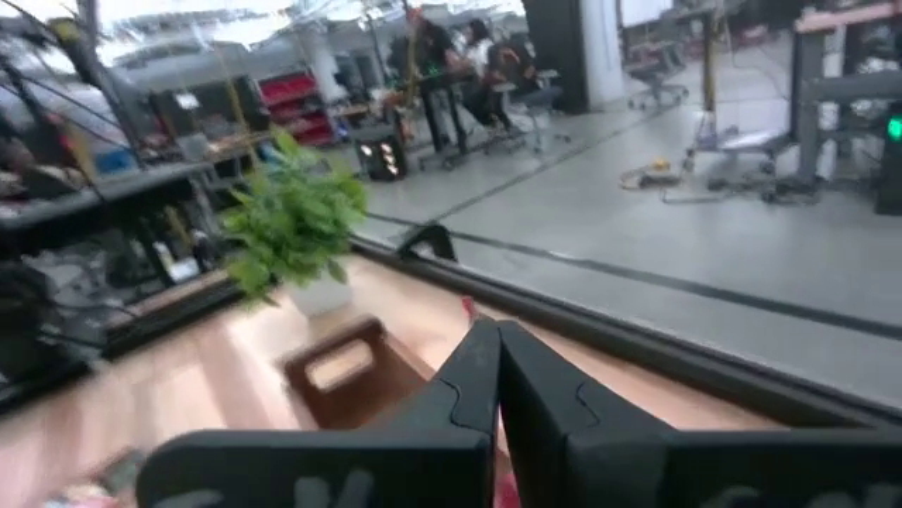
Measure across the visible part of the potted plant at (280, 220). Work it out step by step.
Real size: about 12.7 cm
Edges: (227, 211), (352, 232)
Size in the image = sqrt((352 - 227)^2 + (232 - 211)^2) = 127 px
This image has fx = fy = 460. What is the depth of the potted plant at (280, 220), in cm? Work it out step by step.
Depth = focal length * real size / size in the image = 460 * 12.7 / 127 = 46.0 cm
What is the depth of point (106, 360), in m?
0.493
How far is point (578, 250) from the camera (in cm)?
239.0
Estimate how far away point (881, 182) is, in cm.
200.5
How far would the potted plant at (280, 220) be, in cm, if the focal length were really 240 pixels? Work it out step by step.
Depth = focal length * real size / size in the image = 240 * 12.7 / 127 = 24.0 cm
